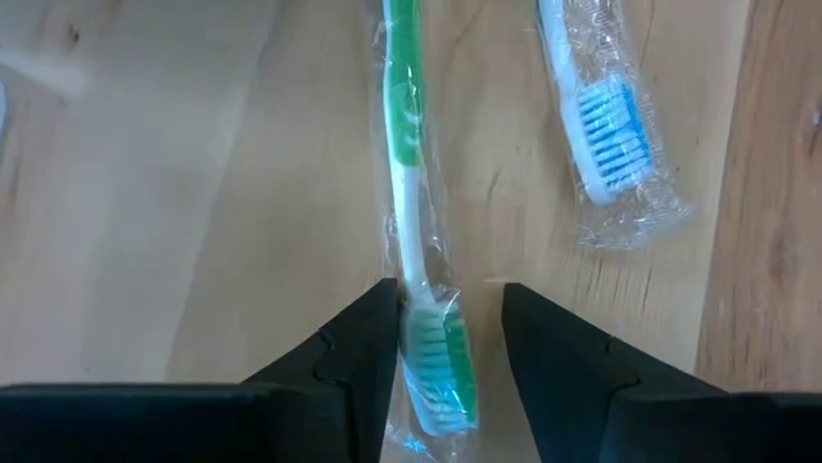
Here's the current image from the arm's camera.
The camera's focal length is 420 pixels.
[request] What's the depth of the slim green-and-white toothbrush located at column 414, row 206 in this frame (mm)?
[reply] approximately 97 mm
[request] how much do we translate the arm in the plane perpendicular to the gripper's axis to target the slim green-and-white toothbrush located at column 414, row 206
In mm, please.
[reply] left 10 mm; up 28 mm
